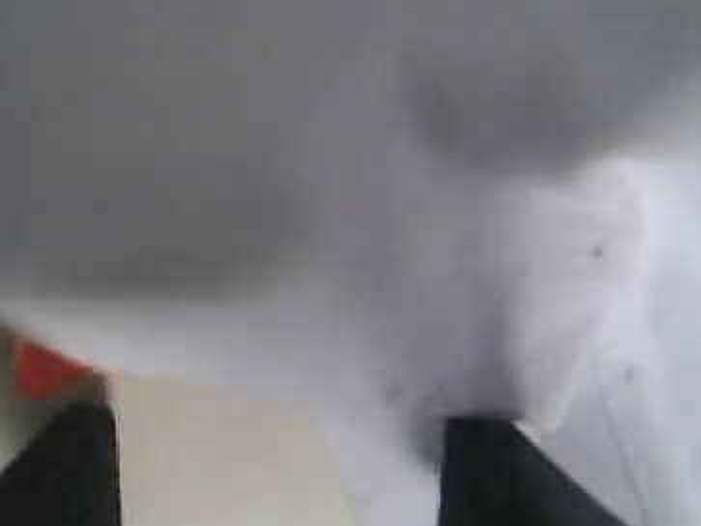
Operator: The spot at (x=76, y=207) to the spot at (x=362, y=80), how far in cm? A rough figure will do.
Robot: The spot at (x=362, y=80) lies at a distance from the spot at (x=76, y=207) of about 4 centimetres.
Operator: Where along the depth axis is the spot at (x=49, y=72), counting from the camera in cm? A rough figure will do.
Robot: Along the camera's viewing axis, the spot at (x=49, y=72) is 10 centimetres out.
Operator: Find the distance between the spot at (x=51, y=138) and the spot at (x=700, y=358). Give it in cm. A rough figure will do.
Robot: As the crow flies, the spot at (x=51, y=138) to the spot at (x=700, y=358) is 10 centimetres.
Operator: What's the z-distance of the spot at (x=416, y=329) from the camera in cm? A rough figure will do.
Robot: From the viewpoint of this photo, the spot at (x=416, y=329) is 12 centimetres away.
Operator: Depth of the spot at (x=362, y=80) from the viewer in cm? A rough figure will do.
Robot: From the viewpoint of this photo, the spot at (x=362, y=80) is 11 centimetres away.
